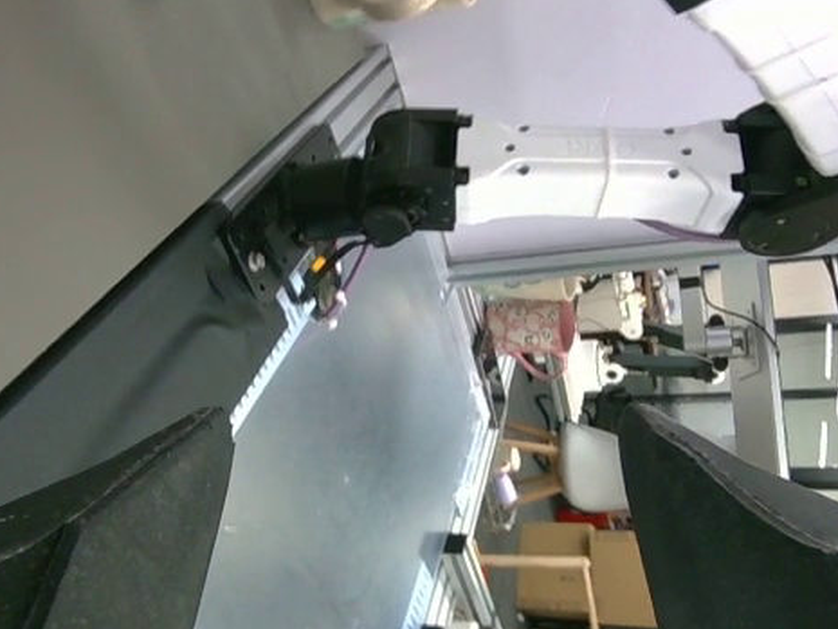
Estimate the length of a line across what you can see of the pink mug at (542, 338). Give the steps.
True size ≈ 12.2 cm
Edges: (492, 338), (573, 338)
Size in the image = 573 - 492 = 81 px
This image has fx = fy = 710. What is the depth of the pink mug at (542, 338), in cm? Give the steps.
Depth = focal length * true size / size in the image = 710 * 12.2 / 81 = 106.9 cm
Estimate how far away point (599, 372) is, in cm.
152.1
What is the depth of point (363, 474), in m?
0.661
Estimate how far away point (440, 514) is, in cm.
84.8
